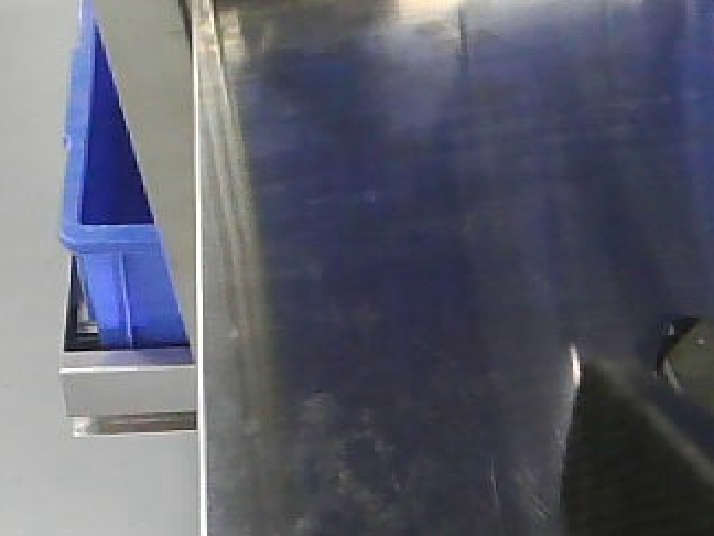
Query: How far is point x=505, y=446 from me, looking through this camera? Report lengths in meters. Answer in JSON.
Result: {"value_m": 0.384}
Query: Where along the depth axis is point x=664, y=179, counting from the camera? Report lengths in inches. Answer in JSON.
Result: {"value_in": 18.2}
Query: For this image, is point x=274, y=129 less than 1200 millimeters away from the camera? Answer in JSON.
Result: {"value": true}
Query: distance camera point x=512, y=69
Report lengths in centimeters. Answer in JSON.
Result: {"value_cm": 51.1}
